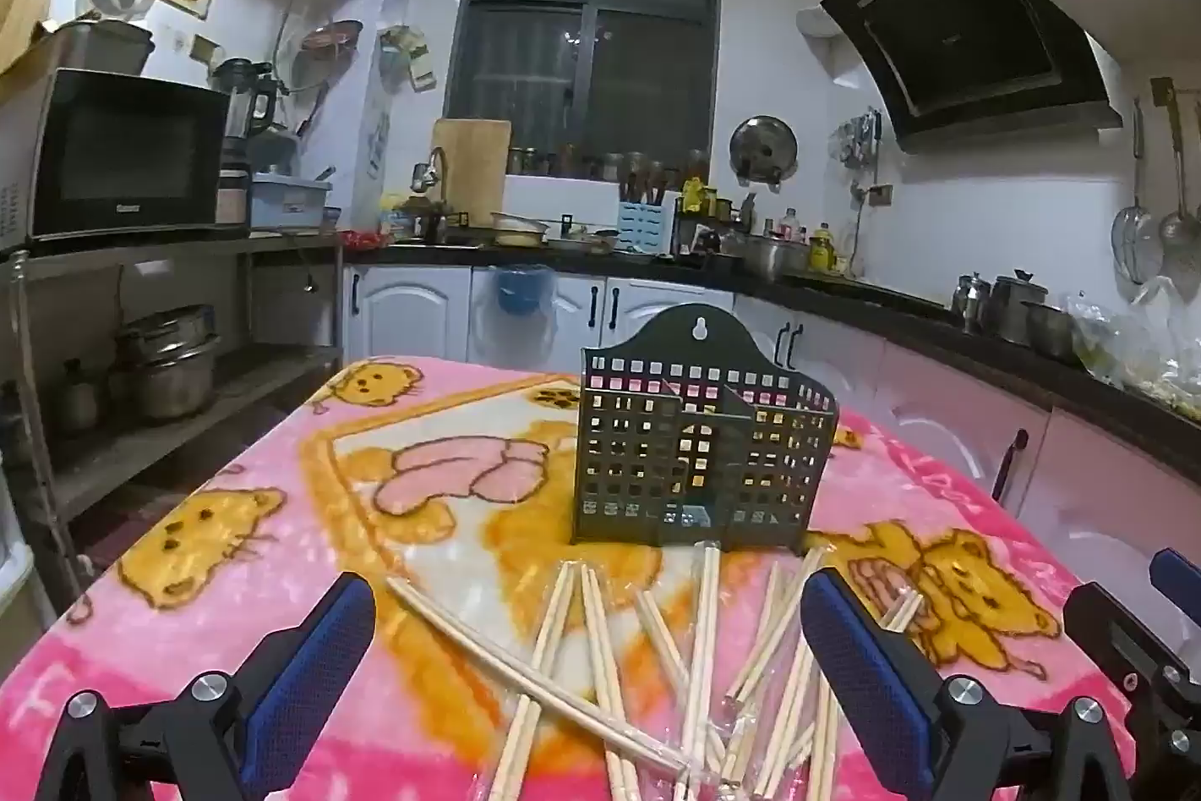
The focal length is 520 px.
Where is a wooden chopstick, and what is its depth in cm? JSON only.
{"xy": [633, 743], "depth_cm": 18.8}
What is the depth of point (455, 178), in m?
1.86
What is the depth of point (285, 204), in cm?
114.2
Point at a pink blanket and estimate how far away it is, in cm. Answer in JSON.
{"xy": [432, 471], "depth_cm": 43.6}
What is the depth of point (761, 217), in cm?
195.7
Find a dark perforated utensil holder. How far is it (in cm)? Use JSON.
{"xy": [704, 441], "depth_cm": 33.6}
